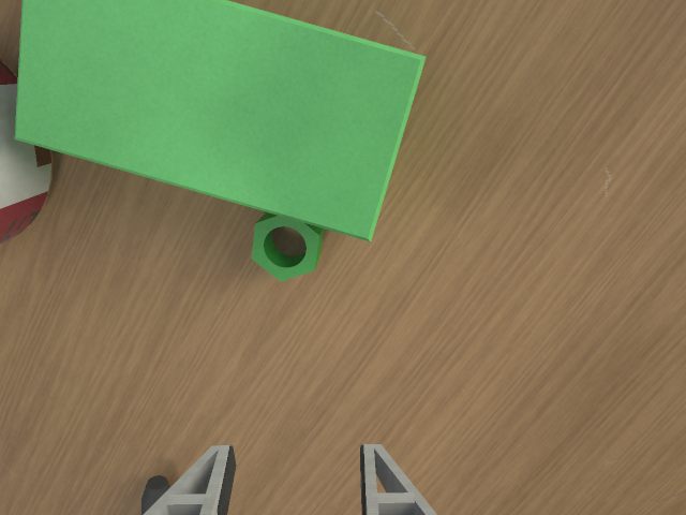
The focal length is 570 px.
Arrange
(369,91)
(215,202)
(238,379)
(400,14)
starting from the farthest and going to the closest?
(238,379) → (215,202) → (400,14) → (369,91)

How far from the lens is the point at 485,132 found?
159mm

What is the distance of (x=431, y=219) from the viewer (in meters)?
0.169

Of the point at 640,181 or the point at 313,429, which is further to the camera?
the point at 313,429

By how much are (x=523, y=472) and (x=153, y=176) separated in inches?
6.08

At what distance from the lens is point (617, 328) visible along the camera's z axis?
0.174 metres

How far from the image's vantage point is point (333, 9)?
0.153 m

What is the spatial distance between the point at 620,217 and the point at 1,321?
20.6 cm

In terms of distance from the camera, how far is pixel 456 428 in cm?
19.3

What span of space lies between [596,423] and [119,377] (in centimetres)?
16.4

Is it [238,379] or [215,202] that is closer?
[215,202]

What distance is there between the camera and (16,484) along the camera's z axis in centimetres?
22.3

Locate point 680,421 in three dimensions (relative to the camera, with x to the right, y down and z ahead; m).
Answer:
(0.109, 0.053, 0.183)

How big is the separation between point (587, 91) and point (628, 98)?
11mm

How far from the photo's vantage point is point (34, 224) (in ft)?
0.606

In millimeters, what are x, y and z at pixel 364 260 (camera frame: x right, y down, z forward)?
(7, 1, 176)

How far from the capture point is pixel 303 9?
0.505 ft
